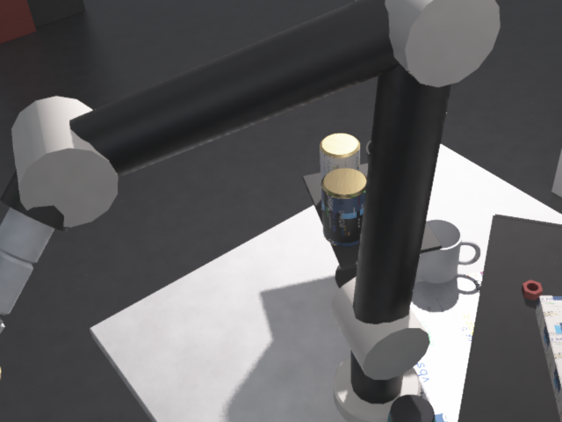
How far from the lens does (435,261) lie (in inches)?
49.74

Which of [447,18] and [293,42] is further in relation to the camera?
[293,42]

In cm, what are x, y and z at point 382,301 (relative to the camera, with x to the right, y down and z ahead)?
(13.3, 11.9, 92.8)

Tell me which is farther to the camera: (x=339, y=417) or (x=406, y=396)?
(x=339, y=417)

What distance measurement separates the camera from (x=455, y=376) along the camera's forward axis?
1143mm

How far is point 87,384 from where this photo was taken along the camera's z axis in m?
1.942

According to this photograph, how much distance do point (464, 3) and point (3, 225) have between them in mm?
534

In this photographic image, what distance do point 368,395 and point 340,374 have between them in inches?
2.69

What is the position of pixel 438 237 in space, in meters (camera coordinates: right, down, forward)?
(0.297, 0.051, 1.332)

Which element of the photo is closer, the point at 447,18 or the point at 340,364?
the point at 447,18

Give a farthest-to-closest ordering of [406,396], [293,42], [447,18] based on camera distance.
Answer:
[406,396] → [293,42] → [447,18]

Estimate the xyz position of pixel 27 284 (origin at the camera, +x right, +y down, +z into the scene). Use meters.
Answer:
(-0.808, 0.234, 2.252)

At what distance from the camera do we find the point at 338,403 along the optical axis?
108.9cm

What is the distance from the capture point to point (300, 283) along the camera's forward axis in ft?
4.338

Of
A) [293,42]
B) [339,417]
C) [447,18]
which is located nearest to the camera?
[447,18]

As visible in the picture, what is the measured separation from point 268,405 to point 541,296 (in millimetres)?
450

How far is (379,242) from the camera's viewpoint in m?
0.869

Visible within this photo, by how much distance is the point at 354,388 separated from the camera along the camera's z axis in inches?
42.72

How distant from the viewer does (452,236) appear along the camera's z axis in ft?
4.292

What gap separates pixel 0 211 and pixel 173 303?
1490 mm

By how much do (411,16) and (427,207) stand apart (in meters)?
0.267

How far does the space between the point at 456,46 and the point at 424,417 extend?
0.533m

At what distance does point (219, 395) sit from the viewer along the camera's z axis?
45.15 inches
